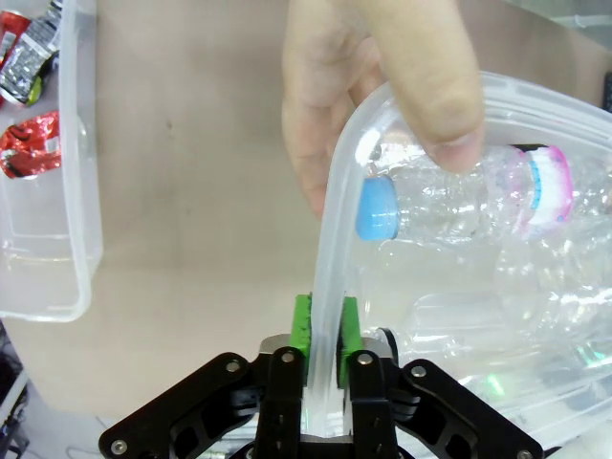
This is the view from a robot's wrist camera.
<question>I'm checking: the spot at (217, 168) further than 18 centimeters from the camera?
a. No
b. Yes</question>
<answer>b. Yes</answer>
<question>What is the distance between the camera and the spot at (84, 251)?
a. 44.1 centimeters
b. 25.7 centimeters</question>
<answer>b. 25.7 centimeters</answer>
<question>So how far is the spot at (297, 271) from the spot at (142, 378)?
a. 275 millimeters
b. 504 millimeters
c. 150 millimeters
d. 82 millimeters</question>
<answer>a. 275 millimeters</answer>
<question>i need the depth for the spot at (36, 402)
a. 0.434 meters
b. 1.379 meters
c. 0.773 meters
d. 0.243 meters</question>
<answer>b. 1.379 meters</answer>
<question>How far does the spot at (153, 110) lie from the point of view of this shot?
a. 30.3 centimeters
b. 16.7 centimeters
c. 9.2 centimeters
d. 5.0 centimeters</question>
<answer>a. 30.3 centimeters</answer>
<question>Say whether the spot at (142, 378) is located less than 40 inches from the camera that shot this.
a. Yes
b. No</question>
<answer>a. Yes</answer>
